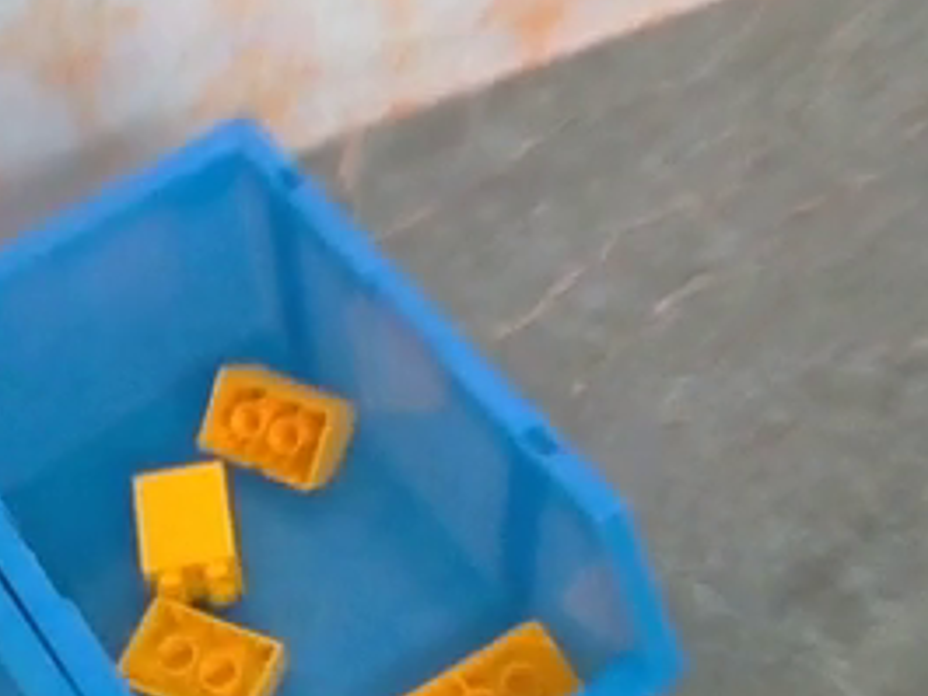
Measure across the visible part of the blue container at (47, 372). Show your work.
True size ≈ 14.9 cm
Opposite edges: (69, 673), (506, 389)
Size in pixels = √((506 - 69)² + (673 - 389)²) = 521 px
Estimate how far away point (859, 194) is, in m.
0.637
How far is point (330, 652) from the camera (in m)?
0.487
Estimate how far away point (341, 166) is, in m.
0.638
